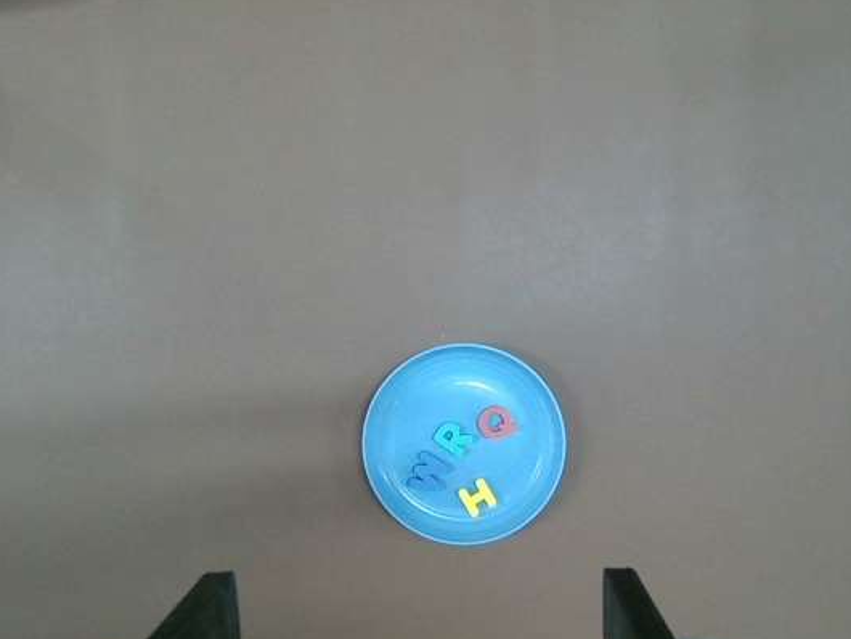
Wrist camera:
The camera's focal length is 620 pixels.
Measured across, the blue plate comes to eight inches.
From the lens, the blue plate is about twenty-four inches away.
